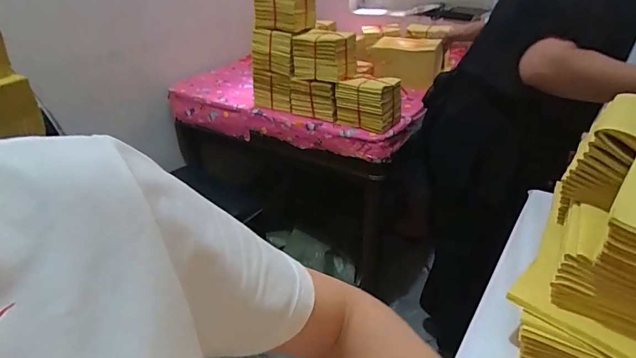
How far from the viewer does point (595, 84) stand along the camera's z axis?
78.3cm

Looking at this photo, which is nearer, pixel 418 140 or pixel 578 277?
pixel 578 277

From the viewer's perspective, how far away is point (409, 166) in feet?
4.033

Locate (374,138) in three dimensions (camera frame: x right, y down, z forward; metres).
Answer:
(0.171, -0.121, 1.279)

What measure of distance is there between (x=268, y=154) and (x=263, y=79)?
10.54 inches

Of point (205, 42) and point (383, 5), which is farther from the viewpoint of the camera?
point (383, 5)

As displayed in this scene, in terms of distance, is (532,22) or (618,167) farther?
(532,22)

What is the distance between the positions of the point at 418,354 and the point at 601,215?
368 millimetres

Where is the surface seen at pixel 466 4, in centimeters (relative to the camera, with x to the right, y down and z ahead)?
(70.7, -83.1, 201.5)

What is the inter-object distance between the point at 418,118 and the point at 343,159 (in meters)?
0.289

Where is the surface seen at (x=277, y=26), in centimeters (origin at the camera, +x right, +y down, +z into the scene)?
(-13.0, -48.8, 134.8)

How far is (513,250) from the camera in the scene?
896mm

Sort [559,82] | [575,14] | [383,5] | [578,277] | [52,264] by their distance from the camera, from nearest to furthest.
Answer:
[52,264], [578,277], [559,82], [575,14], [383,5]

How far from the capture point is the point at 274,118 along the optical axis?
1456 millimetres

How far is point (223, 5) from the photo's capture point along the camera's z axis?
1505 millimetres

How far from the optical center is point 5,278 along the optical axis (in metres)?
0.155

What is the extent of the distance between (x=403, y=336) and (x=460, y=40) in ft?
5.034

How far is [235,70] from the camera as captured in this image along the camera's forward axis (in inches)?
76.66

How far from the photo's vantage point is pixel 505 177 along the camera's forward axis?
106.4cm

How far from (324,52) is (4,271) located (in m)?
1.210

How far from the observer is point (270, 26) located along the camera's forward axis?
1.365m

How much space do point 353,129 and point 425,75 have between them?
391mm

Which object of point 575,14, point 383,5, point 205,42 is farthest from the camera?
point 383,5
